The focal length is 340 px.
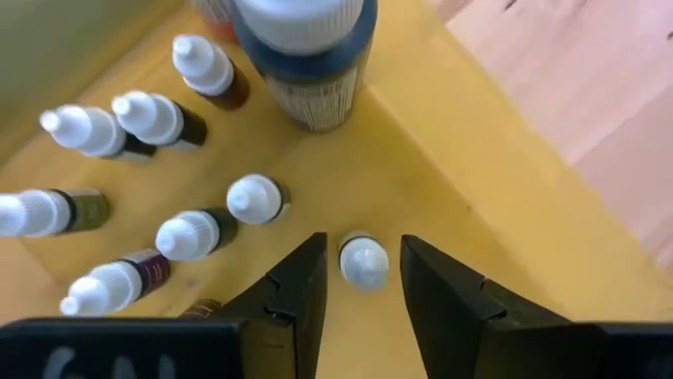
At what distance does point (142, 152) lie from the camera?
0.144 metres

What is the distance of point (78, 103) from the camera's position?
0.155 m

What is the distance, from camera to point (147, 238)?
15.6 cm

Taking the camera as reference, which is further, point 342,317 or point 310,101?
point 342,317

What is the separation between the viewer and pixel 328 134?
15.5 cm

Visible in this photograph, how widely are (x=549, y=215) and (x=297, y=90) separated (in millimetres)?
130

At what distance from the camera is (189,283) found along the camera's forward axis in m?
0.156

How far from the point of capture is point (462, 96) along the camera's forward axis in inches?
6.08

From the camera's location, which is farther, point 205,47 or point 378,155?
point 378,155

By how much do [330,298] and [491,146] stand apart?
3.96 inches

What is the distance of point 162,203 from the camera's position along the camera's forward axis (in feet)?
0.511

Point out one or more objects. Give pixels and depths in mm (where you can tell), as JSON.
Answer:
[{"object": "tiny white-capped food coloring bottle", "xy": [364, 262]}, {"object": "yellow bin", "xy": [494, 200], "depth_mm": 154}]

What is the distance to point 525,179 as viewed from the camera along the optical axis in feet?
0.506

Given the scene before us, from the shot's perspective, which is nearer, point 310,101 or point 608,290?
point 310,101

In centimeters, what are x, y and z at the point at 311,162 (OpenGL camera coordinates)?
(-1.2, 1.4, -15.5)

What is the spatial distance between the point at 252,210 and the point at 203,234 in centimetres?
2.2

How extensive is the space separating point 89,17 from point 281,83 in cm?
11.7

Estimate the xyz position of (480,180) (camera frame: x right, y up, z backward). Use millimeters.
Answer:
(64, 5, -154)
